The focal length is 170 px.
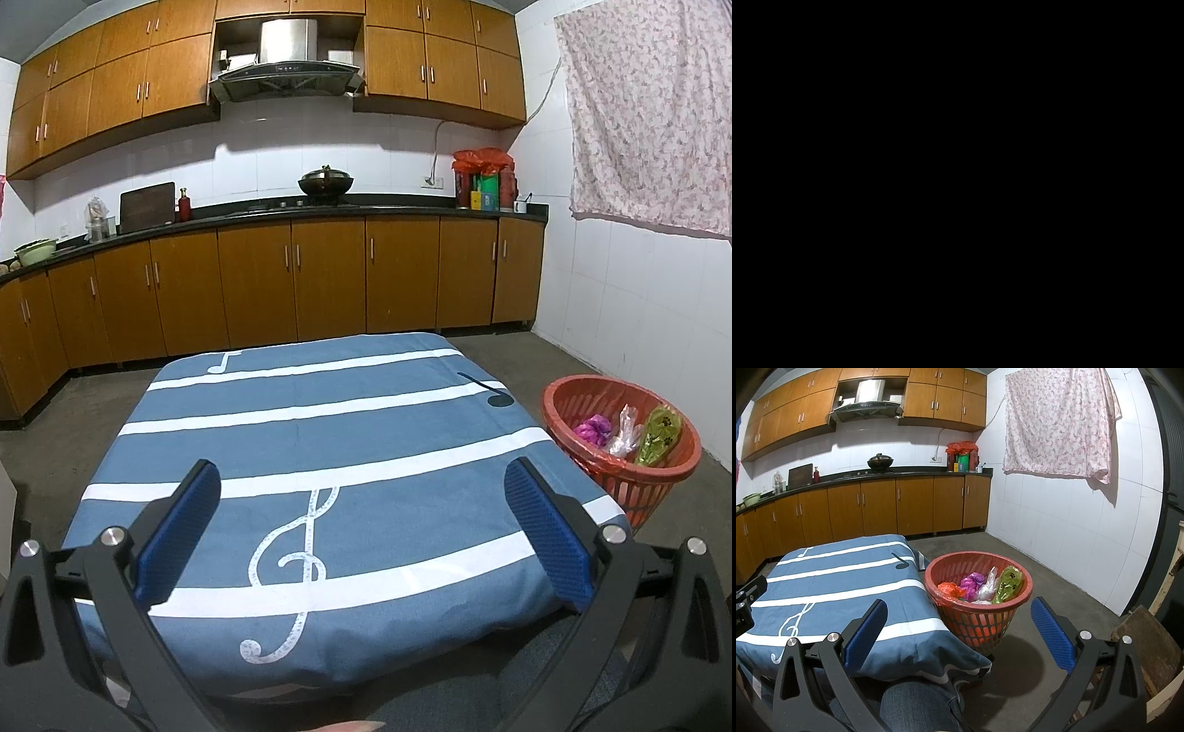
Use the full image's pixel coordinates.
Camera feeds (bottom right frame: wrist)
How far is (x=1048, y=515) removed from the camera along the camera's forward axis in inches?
53.91

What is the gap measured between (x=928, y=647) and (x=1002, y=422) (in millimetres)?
2240

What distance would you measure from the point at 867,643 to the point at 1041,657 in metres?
0.863

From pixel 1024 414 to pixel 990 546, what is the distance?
1.514 meters

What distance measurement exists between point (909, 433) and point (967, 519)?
4.679 feet

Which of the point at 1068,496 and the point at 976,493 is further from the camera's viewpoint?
the point at 976,493

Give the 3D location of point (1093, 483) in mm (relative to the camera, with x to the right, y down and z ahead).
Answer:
(976, -486, 904)

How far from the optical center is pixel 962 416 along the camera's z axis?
5.610ft

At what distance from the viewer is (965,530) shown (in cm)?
231.6

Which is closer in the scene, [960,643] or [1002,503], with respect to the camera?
[960,643]

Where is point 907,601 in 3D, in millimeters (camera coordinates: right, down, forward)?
(-103, 100, 321)

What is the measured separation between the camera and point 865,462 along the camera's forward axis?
1761 mm

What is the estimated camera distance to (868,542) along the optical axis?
593mm

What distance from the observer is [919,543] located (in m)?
1.872

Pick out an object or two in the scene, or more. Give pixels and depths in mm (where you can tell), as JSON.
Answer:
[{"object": "pink floral sheet", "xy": [1057, 421], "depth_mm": 973}, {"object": "orange bag", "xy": [950, 589], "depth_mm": 448}, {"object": "pink bag", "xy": [972, 582], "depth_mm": 537}, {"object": "red basket", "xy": [976, 619], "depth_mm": 350}, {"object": "clear bag", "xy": [987, 586]}, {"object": "green wrapper", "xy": [1009, 583], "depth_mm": 462}]

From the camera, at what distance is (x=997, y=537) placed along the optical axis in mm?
2117

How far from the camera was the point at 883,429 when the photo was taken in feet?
5.495
